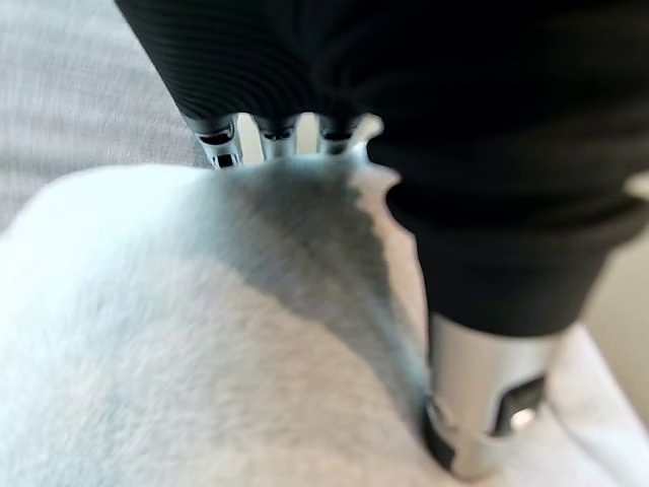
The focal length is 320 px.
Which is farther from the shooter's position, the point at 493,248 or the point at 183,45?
the point at 183,45

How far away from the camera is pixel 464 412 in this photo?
85 mm

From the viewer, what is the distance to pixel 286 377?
0.382 feet

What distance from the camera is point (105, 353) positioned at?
0.387 ft

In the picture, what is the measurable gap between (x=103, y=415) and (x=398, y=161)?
121 mm

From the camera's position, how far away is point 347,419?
11.0cm

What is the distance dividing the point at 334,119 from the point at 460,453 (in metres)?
0.12

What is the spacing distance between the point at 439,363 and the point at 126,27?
1.422 ft

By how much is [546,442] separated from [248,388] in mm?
105

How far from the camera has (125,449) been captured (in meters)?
0.10

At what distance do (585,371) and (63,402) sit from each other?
0.19 meters

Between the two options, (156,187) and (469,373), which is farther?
(156,187)

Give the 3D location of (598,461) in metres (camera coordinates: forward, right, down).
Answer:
(0.110, 0.093, 0.069)

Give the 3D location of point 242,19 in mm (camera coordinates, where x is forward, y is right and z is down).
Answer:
(63, -17, -48)

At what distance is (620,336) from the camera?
0.20m

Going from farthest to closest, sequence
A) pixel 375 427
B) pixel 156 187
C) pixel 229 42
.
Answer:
pixel 156 187 → pixel 375 427 → pixel 229 42

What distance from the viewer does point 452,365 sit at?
79 millimetres

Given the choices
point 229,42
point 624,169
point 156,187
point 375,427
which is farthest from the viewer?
point 156,187

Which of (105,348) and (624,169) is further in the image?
(105,348)

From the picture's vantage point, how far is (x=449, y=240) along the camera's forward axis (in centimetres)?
5.7

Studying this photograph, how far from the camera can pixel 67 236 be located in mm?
145

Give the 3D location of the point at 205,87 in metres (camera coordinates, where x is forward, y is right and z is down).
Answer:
(0.089, -0.035, -0.048)

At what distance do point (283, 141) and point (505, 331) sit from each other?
125 mm
